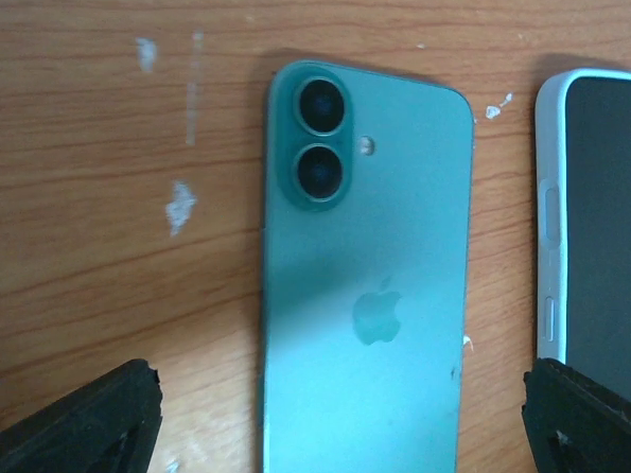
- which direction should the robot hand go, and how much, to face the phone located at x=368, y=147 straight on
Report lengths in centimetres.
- The offset is 0.8 cm right and 4.3 cm up.
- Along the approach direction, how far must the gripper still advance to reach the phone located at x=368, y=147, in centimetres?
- 5.0 cm in the pointing direction.
